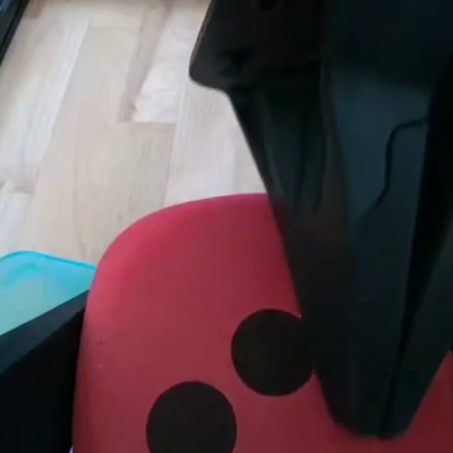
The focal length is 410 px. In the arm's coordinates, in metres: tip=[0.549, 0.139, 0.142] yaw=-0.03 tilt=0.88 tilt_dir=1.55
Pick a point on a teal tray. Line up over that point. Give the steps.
Teal tray: pixel (14, 296)
Spot straight below the gripper: (257, 302)
Error right in the image ~ -0.138 m
Error up in the image ~ 0.052 m
Image right, in the arm's axes = (cos(yaw), sin(yaw)) = (cos(-0.03), sin(-0.03)) = (1.000, -0.030)
Image up, in the arm's axes = (-sin(yaw), cos(yaw)) = (0.030, 1.000)
Move = error right * image right + error up * image up = -0.138 * (1.000, -0.030) + 0.052 * (0.030, 1.000) = (-0.136, 0.056) m
Goal = tip + move = (0.549, 0.139) + (-0.136, 0.056) = (0.413, 0.195) m
Distance to move = sqrt((-0.136)**2 + 0.056**2) = 0.147 m
Lined up before the move (within 0.02 m)? 0.147 >= 0.02, so no
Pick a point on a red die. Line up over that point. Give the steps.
Red die: pixel (190, 302)
Spot straight below the gripper: (257, 302)
Error right in the image ~ -0.015 m
Error up in the image ~ -0.011 m
Image right, in the arm's axes = (cos(yaw), sin(yaw)) = (cos(-0.03), sin(-0.03)) = (1.000, -0.030)
Image up, in the arm's axes = (-sin(yaw), cos(yaw)) = (0.030, 1.000)
Move = error right * image right + error up * image up = -0.015 * (1.000, -0.030) + (-0.011) * (0.030, 1.000) = (-0.015, -0.011) m
Goal = tip + move = (0.549, 0.139) + (-0.015, -0.011) = (0.534, 0.128) m
Distance to move = sqrt((-0.015)**2 + (-0.011)**2) = 0.019 m
Lined up before the move (within 0.02 m)? 0.019 < 0.02, so yes
